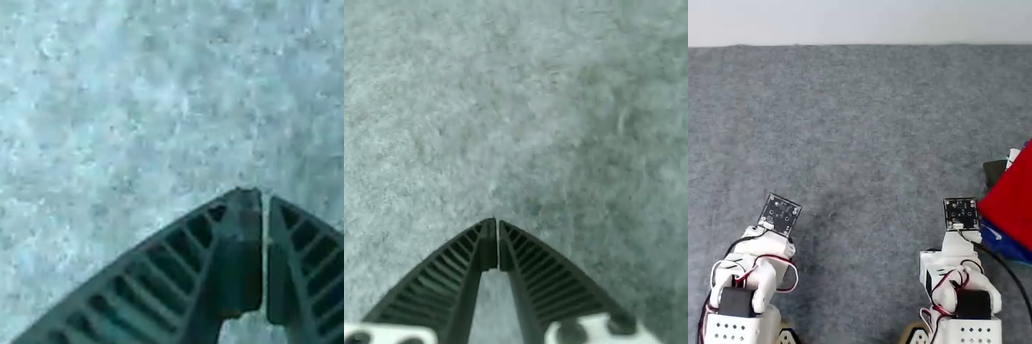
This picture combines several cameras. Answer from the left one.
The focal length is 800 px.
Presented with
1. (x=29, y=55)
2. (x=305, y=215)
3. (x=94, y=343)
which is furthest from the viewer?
(x=29, y=55)

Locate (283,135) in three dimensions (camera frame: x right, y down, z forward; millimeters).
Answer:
(19, -6, 138)

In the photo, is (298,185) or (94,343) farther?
(298,185)

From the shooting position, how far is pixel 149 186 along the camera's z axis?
14.2 centimetres

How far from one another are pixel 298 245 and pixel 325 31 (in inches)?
1.56

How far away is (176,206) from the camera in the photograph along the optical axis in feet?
0.463

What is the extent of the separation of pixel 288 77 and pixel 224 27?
14 millimetres

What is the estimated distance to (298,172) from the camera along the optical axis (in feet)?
0.451

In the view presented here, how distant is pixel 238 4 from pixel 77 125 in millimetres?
35

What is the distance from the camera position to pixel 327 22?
0.448 ft

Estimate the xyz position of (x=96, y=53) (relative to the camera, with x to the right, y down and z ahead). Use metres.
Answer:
(-0.013, -0.021, 0.144)

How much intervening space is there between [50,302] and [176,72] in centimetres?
4.4

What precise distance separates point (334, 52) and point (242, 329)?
0.050 m

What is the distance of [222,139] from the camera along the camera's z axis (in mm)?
140

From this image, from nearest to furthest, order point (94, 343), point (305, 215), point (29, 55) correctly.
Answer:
point (94, 343)
point (305, 215)
point (29, 55)

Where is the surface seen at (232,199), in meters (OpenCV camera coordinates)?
(0.010, 0.005, 0.131)

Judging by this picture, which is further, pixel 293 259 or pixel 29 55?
pixel 29 55

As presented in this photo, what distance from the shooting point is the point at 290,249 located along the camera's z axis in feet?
0.384

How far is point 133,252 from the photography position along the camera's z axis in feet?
0.380

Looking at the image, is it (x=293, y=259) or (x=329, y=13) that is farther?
(x=329, y=13)

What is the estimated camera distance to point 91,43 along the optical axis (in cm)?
14.4

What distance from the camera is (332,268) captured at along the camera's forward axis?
11.3 cm
